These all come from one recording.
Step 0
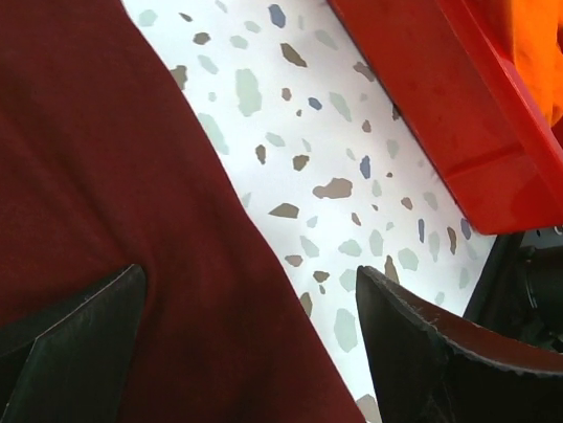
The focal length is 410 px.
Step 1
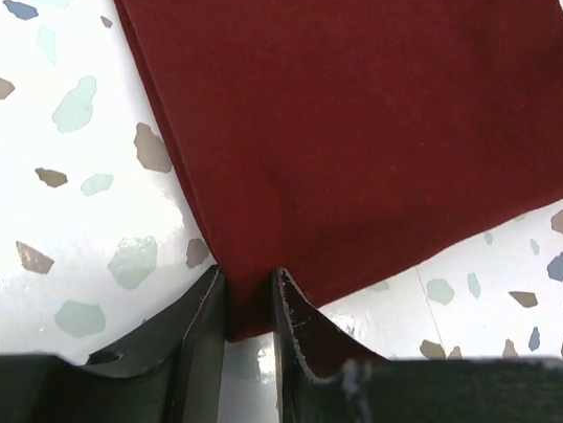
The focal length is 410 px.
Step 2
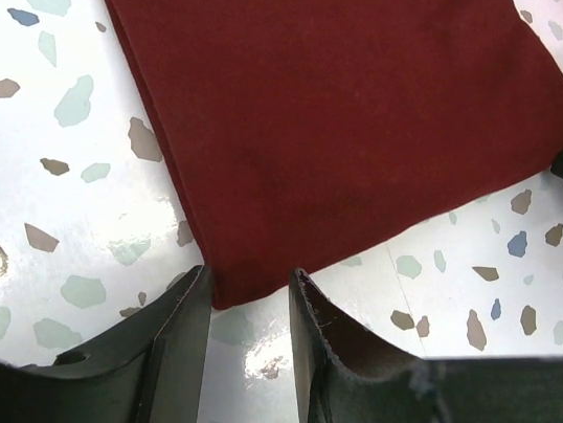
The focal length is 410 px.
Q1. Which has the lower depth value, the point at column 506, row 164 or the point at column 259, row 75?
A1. point at column 259, row 75

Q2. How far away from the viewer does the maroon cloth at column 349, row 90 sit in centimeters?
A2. 19.7

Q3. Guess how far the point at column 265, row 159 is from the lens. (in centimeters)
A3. 17.7

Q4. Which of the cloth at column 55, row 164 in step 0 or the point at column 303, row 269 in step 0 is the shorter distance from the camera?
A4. cloth at column 55, row 164 in step 0

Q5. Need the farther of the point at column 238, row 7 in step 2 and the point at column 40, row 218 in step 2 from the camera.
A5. point at column 238, row 7 in step 2

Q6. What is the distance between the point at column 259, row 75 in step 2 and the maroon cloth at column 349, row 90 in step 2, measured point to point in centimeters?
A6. 4.5

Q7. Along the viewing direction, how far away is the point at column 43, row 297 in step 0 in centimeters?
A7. 13.0

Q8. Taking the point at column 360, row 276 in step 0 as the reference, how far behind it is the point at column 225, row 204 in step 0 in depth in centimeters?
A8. 2.6

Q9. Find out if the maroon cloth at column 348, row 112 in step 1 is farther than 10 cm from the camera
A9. yes

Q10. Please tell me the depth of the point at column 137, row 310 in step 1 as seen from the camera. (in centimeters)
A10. 14.0

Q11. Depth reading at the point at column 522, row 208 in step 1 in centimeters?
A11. 19.5

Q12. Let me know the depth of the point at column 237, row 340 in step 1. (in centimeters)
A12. 14.6

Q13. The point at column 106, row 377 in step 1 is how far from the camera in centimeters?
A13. 4.0

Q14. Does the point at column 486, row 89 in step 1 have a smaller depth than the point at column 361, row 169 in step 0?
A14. yes

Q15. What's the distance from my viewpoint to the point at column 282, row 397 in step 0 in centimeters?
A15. 15.9

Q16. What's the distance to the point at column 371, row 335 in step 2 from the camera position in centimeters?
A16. 8.6

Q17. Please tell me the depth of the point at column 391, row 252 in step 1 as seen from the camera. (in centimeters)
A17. 17.0

